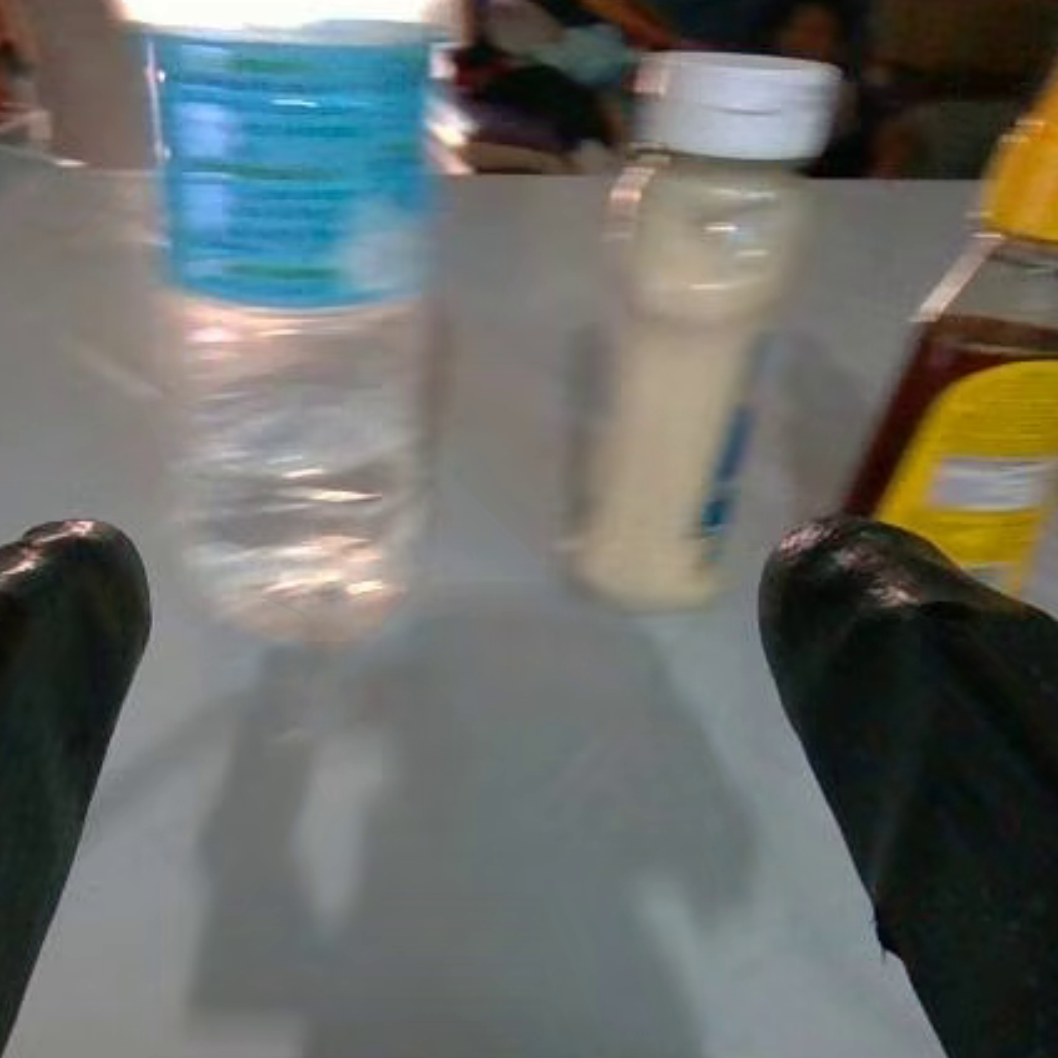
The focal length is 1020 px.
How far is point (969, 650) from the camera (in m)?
0.072
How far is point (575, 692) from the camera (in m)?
0.254
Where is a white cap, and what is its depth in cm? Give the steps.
Position in the image: (707, 103)
Edges: (638, 99), (835, 113)
Apparent span = sqrt((835 - 638)**2 + (113 - 99)**2) = 197 px
True span ~ 4.3 cm
Distance from the camera = focal length * true span / apparent span = 1020 * 4.3 / 197 = 22.3 cm
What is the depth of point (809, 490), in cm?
33.9
